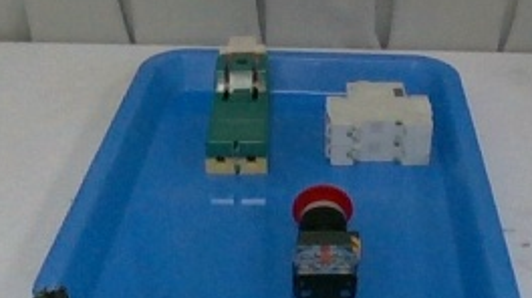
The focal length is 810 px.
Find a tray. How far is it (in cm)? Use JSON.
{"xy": [168, 250], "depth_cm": 51.6}
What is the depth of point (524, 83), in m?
0.719
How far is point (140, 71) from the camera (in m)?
0.659
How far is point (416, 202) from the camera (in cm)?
56.5
